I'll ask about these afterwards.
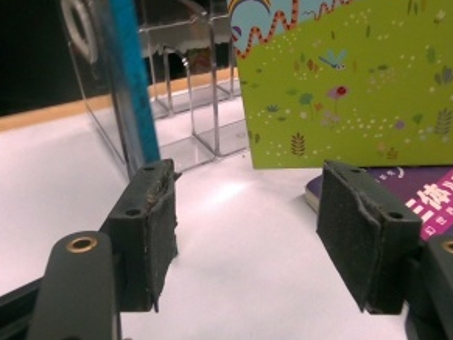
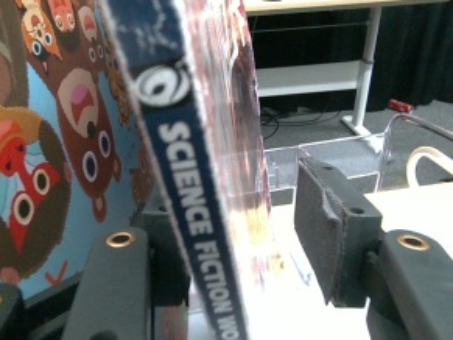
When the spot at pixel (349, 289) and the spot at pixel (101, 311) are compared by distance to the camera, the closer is the spot at pixel (101, 311).
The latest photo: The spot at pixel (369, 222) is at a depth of 7.5cm.
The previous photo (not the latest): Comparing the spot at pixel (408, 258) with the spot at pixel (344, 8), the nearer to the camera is the spot at pixel (408, 258).
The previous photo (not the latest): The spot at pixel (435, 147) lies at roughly 28.1cm from the camera.
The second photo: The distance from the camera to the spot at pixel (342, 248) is 7.7cm.
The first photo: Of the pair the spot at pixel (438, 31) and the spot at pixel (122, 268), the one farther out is the spot at pixel (438, 31).
